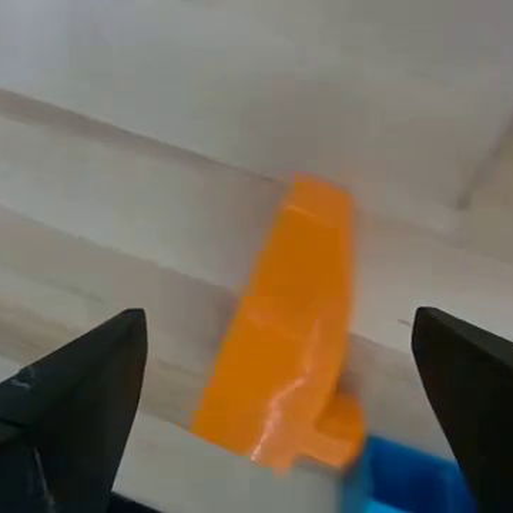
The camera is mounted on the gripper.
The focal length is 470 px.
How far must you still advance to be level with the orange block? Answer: 1.2 in
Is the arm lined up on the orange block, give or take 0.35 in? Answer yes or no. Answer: no
